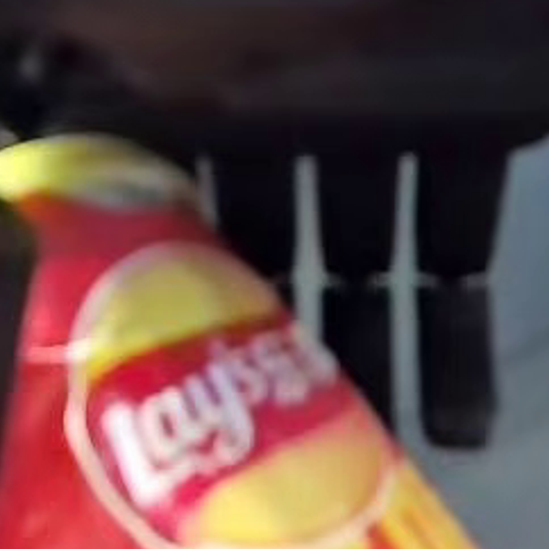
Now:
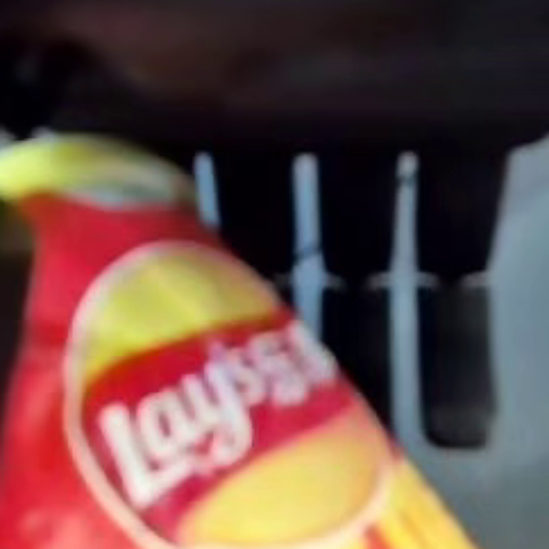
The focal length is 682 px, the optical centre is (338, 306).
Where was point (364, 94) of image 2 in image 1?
on the gripper
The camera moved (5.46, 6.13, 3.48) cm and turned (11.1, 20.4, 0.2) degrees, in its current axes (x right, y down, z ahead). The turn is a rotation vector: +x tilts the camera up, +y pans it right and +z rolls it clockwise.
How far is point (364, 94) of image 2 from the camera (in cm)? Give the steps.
Same point in image 1: it moves with the camera, so can't triangulate
Depth ~ 6.5 cm
